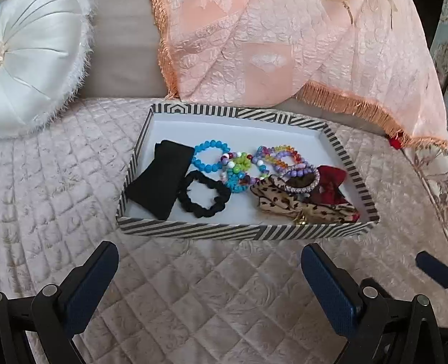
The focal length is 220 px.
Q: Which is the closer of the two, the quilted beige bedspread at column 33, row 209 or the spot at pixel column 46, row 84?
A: The quilted beige bedspread at column 33, row 209.
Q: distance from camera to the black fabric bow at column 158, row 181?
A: Maybe 237 mm.
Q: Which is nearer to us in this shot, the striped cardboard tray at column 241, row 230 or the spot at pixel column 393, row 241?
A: The striped cardboard tray at column 241, row 230 sits closer.
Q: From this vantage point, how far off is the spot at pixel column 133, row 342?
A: 145 mm.
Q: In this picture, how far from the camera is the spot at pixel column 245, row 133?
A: About 372 mm.
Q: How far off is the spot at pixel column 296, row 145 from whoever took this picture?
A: Around 376 mm.
